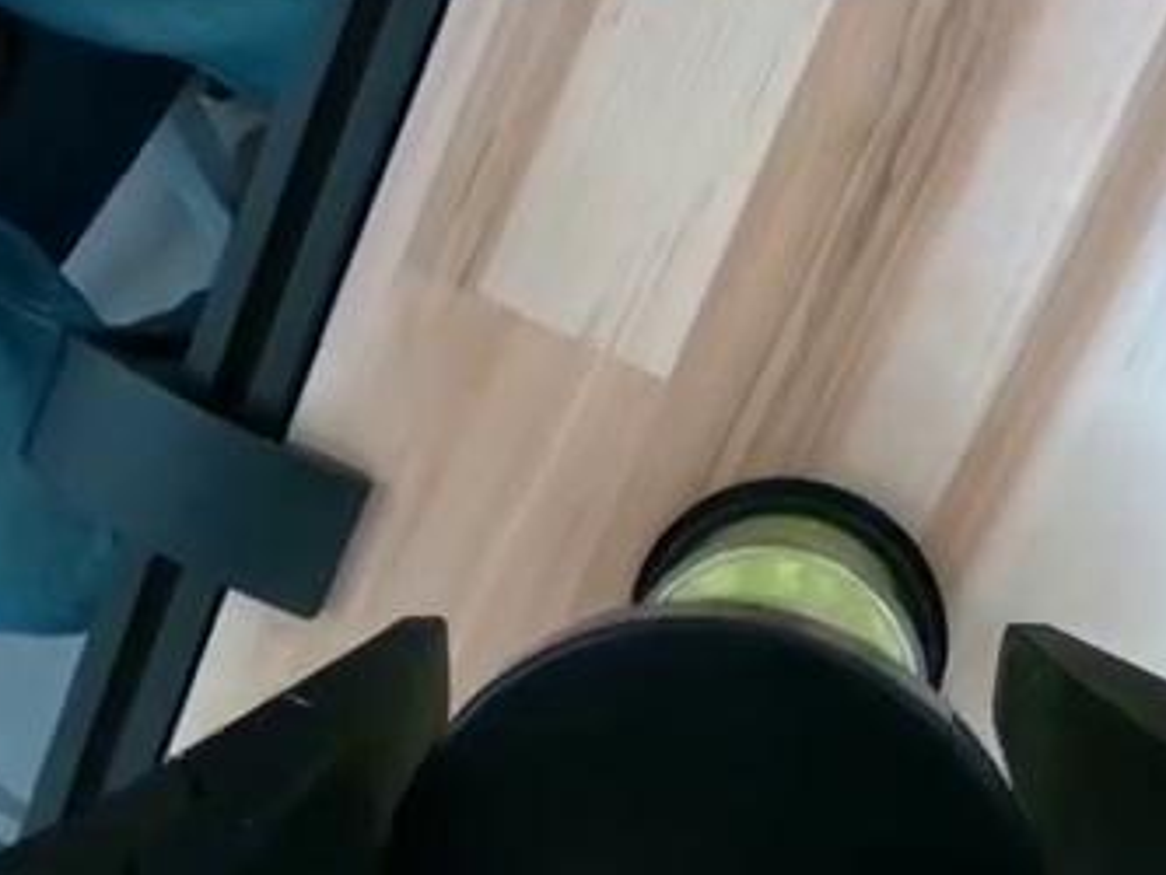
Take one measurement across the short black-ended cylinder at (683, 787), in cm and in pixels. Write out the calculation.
Actual size: about 3.9 cm
Opposite edges: (414, 787), (1006, 787)
Apparent size = 1006 - 414 = 592 px
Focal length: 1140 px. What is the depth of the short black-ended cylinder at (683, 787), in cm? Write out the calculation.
Distance = focal length * actual size / apparent size = 1140 * 3.9 / 592 = 7.5 cm
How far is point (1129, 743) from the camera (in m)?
0.083
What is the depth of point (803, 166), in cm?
16.4
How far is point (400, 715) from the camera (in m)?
0.088
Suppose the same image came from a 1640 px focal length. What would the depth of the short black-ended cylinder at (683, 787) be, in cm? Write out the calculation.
Distance = focal length * actual size / apparent size = 1640 * 3.9 / 592 = 10.8 cm
